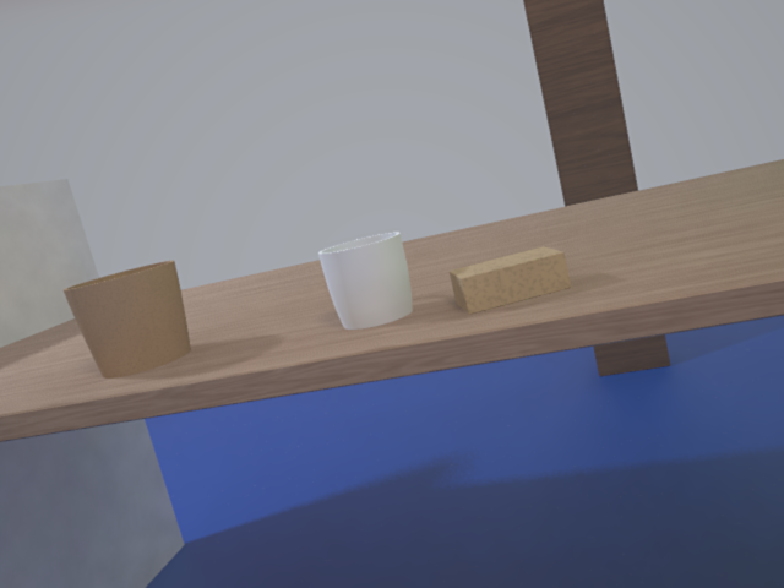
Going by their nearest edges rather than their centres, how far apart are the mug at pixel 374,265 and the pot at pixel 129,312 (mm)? 183
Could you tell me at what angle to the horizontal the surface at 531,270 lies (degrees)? 90
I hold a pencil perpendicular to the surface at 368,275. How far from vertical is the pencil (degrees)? 88
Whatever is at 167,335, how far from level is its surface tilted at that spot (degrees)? 83
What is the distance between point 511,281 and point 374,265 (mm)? 138
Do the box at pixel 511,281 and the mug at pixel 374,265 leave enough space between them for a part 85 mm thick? No
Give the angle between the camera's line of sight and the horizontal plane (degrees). 10
